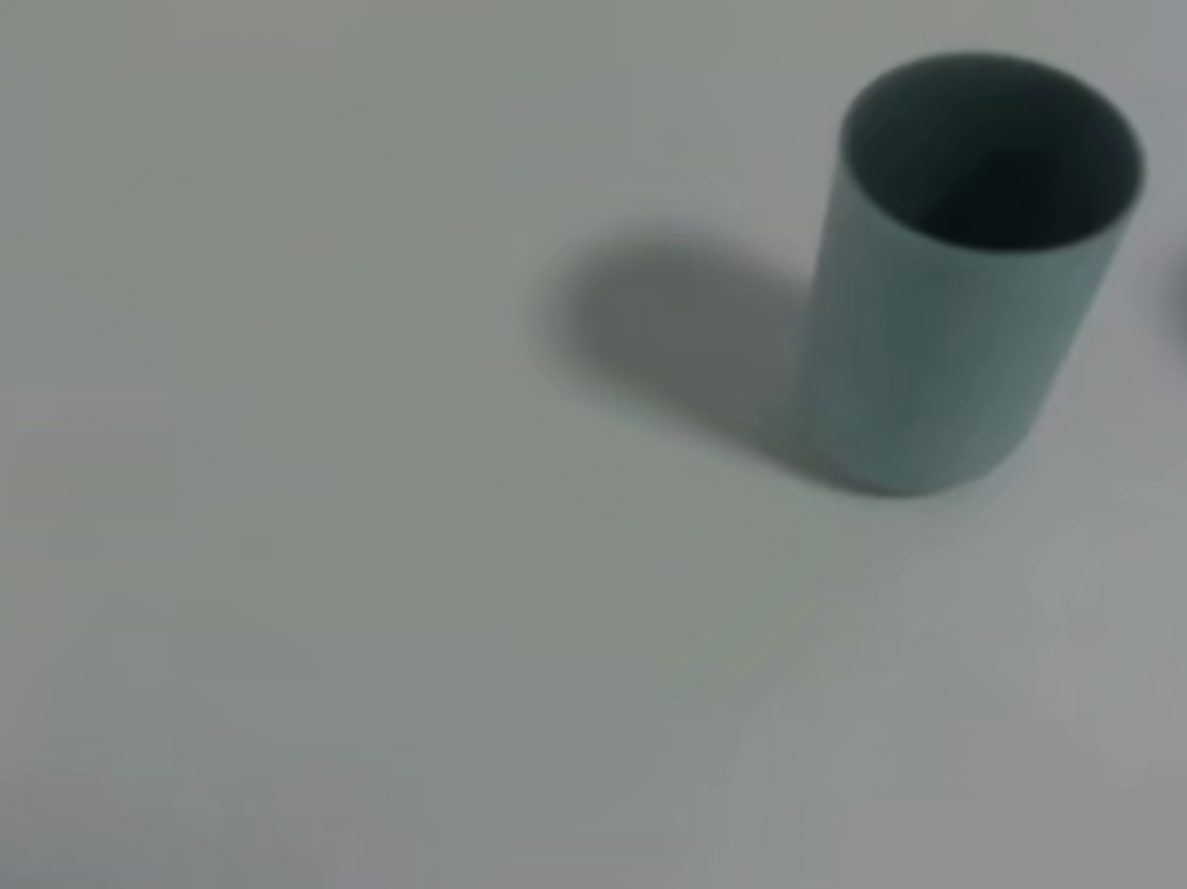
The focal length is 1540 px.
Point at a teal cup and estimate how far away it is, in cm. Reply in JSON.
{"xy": [989, 179], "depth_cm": 38.9}
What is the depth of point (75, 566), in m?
0.410
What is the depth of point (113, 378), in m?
0.447
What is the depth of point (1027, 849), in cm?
35.5
